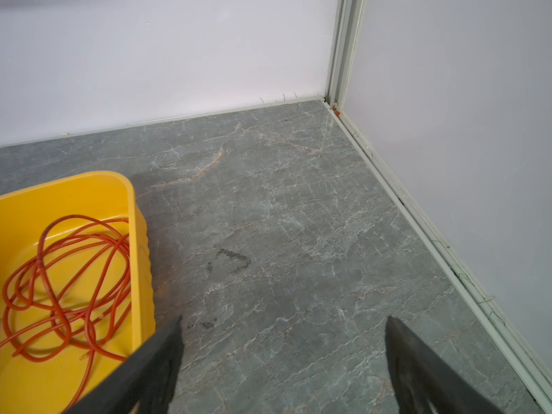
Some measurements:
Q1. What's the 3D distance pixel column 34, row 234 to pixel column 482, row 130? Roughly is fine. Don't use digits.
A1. Five hundred sixteen millimetres.

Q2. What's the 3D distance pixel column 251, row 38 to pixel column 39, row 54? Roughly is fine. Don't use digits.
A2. Three hundred twenty-four millimetres.

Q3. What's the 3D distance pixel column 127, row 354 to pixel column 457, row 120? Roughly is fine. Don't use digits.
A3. Four hundred twenty millimetres.

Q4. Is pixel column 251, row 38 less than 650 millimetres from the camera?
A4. Yes.

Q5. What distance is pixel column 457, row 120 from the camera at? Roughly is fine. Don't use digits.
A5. Two hundred seventy millimetres.

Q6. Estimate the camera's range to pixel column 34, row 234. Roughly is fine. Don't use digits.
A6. Two hundred seventy-five millimetres.

